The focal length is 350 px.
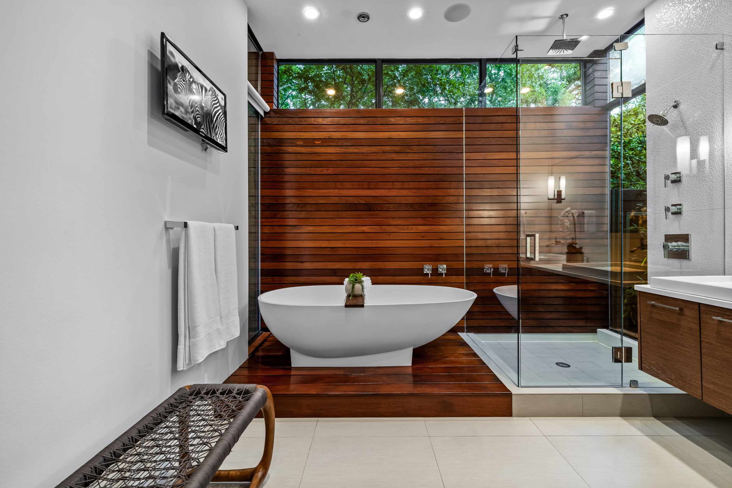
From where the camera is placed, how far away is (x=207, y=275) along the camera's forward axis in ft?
6.67

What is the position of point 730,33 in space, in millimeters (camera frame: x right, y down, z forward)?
(2486, -1433, 2408)

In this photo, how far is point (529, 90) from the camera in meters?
2.54

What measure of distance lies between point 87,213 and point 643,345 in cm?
310

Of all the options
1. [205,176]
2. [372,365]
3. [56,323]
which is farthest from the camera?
[372,365]

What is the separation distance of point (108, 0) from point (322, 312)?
2038 millimetres

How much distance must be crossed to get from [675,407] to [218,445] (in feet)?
9.24

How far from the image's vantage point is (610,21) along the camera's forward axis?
330cm

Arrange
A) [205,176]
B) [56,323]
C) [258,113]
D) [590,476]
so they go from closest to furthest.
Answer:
[56,323]
[590,476]
[205,176]
[258,113]

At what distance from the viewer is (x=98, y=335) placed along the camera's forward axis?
4.47ft

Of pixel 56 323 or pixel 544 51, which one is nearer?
pixel 56 323

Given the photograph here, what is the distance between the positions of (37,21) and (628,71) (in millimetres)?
3249

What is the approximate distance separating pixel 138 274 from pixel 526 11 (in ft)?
12.1

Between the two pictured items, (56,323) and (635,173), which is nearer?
(56,323)

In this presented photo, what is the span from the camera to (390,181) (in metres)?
3.97

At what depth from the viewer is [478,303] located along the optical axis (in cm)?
328

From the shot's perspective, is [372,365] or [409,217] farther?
[409,217]

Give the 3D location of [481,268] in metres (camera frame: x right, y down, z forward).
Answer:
(1.11, 0.23, 3.39)

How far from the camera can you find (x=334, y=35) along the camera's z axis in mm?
3527

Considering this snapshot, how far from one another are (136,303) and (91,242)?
15.3 inches

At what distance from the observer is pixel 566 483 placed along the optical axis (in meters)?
1.72

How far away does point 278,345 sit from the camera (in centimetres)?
347

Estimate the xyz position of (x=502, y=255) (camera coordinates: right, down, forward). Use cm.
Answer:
(114, 10, 296)
